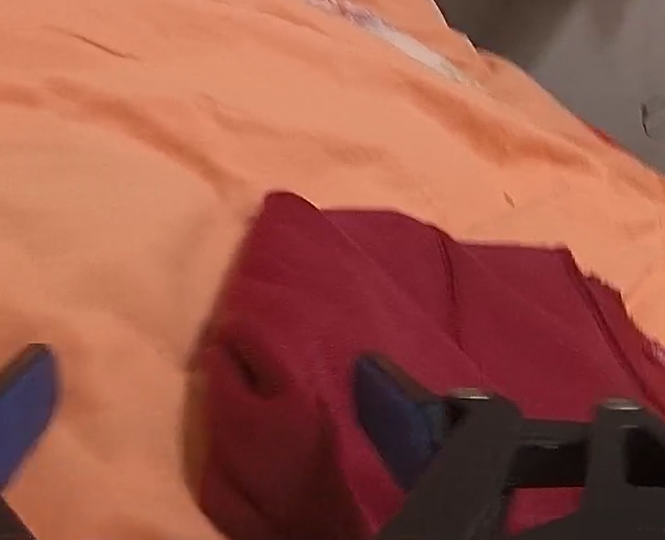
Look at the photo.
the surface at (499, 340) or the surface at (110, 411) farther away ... the surface at (499, 340)
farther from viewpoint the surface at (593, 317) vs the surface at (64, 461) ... the surface at (593, 317)
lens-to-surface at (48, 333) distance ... 16 cm
